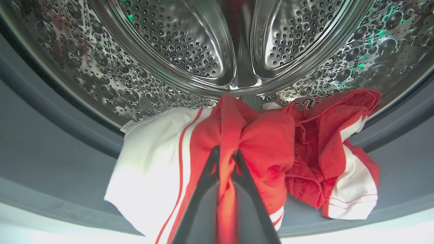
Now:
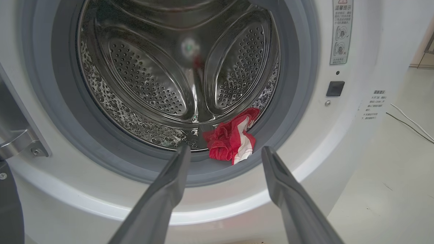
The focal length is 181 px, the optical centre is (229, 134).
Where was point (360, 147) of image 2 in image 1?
out of view
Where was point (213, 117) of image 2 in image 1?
[259, 82]
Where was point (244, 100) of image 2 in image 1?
[310, 54]
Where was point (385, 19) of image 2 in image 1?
out of view
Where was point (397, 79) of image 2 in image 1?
out of view
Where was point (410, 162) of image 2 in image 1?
out of view
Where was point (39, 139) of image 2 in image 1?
out of view
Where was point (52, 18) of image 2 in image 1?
out of view
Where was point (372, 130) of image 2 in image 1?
out of view
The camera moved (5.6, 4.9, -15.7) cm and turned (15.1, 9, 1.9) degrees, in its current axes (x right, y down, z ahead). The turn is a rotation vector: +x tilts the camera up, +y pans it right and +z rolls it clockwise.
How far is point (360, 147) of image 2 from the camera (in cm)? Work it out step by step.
Match in image 1: out of view, so can't triangulate
Estimated depth ≈ 29.5 cm
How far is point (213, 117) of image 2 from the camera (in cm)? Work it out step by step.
Match in image 1: (259, 82)
Lens distortion: small
With the camera's turn undone = (259, 82) rotated by (-15.1, -9, -1.9) degrees = (229, 131)
Parallax in x = 229 - 213 = 16 px
Pixels from centre = 229 - 229 = 0 px
Depth = (focal length × move right - pixels from centre × move ahead) / parallax = (181 × 5.6 - 0 × (-15.7)) / 16 = (1013.6 - 0) / 16 = 1013.6 / 16 = 63.4 cm
